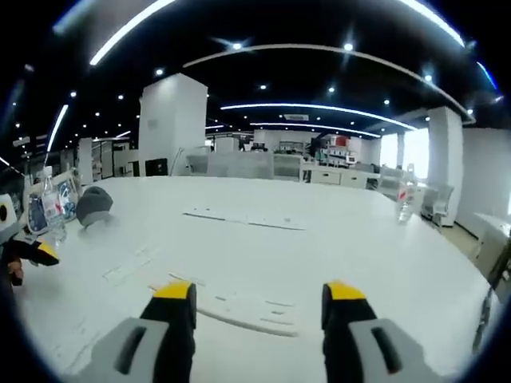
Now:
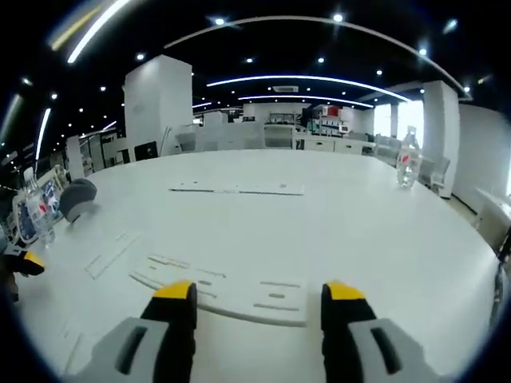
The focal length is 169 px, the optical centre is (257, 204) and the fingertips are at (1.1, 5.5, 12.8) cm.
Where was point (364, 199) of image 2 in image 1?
[362, 234]
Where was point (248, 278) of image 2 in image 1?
[254, 296]
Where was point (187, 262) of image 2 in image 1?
[203, 280]
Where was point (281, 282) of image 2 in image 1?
[281, 303]
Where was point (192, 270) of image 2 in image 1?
[208, 287]
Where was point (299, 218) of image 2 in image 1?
[300, 250]
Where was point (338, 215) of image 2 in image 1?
[336, 249]
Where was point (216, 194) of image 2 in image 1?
[227, 223]
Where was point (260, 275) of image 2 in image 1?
[265, 296]
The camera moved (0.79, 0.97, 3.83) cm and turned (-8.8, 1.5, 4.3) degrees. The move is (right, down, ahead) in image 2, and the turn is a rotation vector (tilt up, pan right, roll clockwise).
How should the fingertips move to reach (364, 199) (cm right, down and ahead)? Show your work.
Match in image 1: (362, 234)
Lens distortion: too large to triangulate
Depth by eye: about 28.6 cm
Right of the camera: about 21.0 cm
Down from the camera: about -1.1 cm
From the fingertips = (right, down, depth) - fingertips = (21.0, -1.1, 28.6) - (1.1, 5.5, 12.8) = (19.9, -6.6, 15.8) cm
Would the fingertips close on that exact spot? no
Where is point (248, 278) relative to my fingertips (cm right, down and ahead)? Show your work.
Match in image 1: (254, 296)
Lens distortion: too large to triangulate
Depth by eye: about 14.1 cm
Right of the camera: about -0.8 cm
Down from the camera: about 6.6 cm
From the fingertips = (right, down, depth) - fingertips = (-0.8, 6.6, 14.1) - (1.1, 5.5, 12.8) = (-1.9, 1.1, 1.3) cm
Would the fingertips close on that exact spot? maybe
